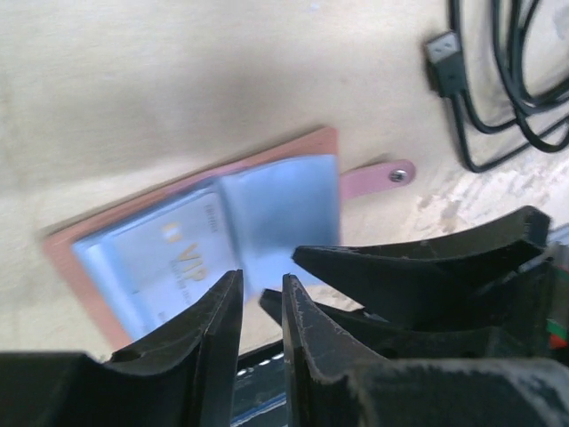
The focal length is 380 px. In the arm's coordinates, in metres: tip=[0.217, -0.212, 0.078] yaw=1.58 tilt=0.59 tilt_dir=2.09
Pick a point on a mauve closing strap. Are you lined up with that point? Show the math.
Mauve closing strap: pixel (374, 178)
Going straight down, the gripper lands at: (204, 208)
Offset right in the image: about 0.120 m
Offset up in the image: about -0.015 m (as if seen from straight overhead; perspective puts the point's pixel above the landing spot)
Image right, in the arm's axes = (cos(yaw), sin(yaw)) = (cos(1.58), sin(1.58)) = (-0.009, 1.000)
Image up, in the arm's axes = (-sin(yaw), cos(yaw)) = (-1.000, -0.009)
Move = offset right * image right + offset up * image up = 0.120 * (-0.009, 1.000) + (-0.015) * (-1.000, -0.009) = (0.014, 0.120) m
Goal = tip + move = (0.217, -0.212) + (0.014, 0.120) = (0.231, -0.092) m
Length of the move = sqrt(0.014^2 + 0.120^2) = 0.121 m
Lined up (within 0.02 m)? 0.121 >= 0.02, so no
